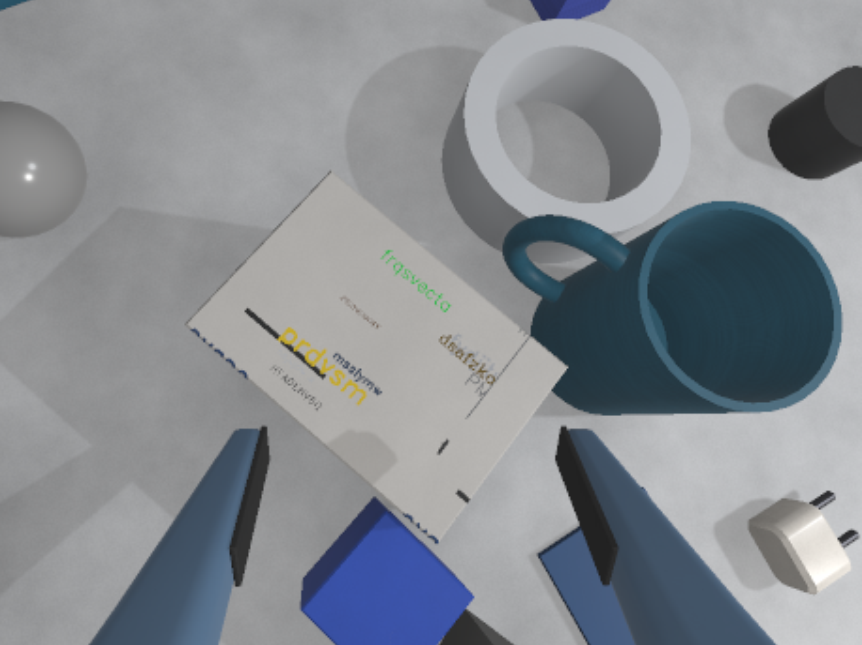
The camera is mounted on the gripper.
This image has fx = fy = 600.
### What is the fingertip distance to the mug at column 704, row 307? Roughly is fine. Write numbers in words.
seven inches

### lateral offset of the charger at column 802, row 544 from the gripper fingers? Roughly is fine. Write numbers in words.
seven inches right

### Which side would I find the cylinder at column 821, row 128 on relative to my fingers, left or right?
right

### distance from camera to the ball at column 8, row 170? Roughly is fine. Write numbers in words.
nine inches

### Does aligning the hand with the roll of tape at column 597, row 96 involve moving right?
yes

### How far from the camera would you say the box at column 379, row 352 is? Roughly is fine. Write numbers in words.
eight inches

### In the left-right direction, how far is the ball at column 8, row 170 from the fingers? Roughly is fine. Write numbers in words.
six inches left

